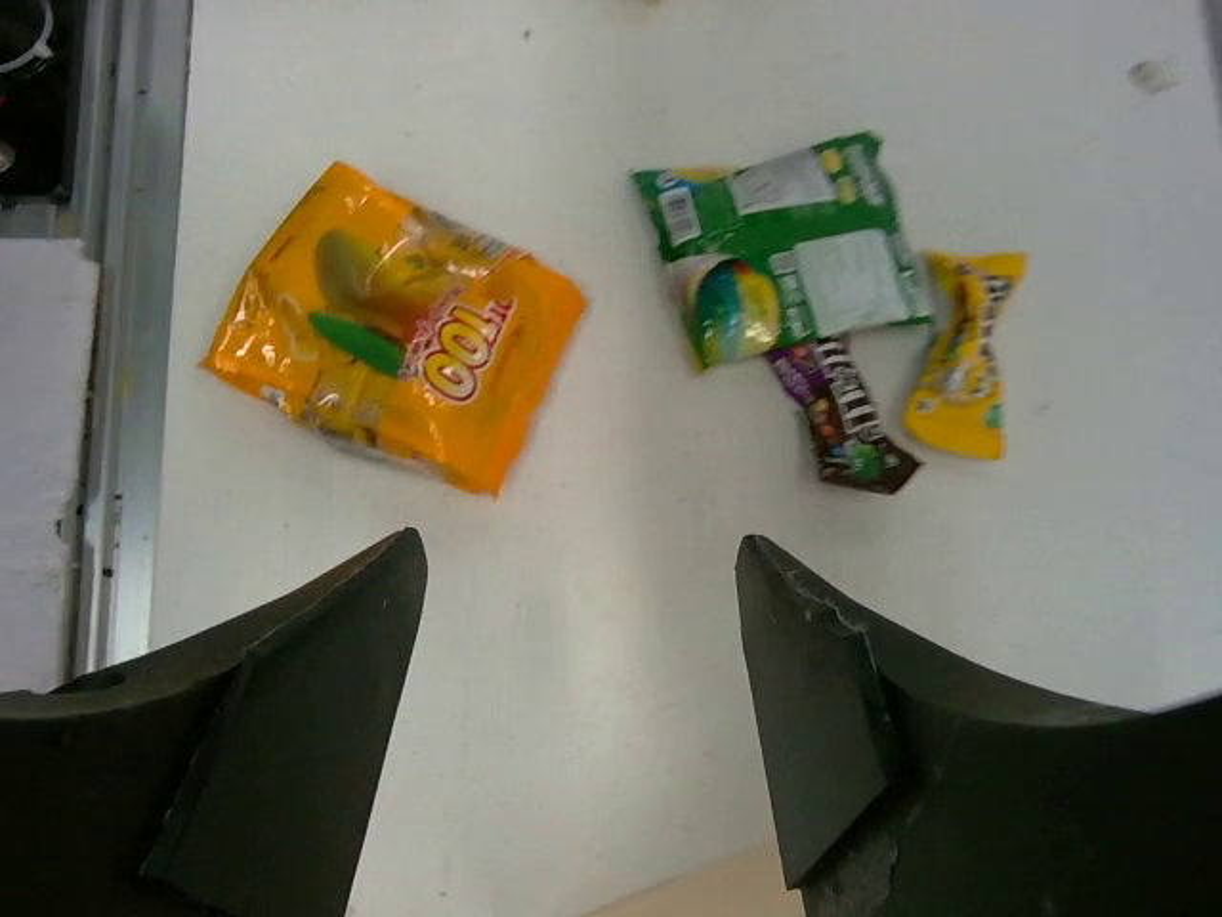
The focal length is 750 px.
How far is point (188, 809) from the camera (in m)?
0.067
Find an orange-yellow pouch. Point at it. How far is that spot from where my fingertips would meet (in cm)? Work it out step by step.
Where the fingertips would meet: at (579, 553), depth ≈ 14.9 cm
Orange-yellow pouch: at (409, 335), depth ≈ 36.2 cm
Ahead = object depth - fingertip depth = 36.2 - 14.9 = 21.3 cm
Right of the fingertips ≈ -9.2 cm
Down from the fingertips ≈ -8.2 cm
Total distance = sqrt(ahead^2 + right^2 + down^2) = sqrt(21.3^2 + (-9.2)^2 + (-8.2)^2) = 24.6 cm
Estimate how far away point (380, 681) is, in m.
0.124
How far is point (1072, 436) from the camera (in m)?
0.471
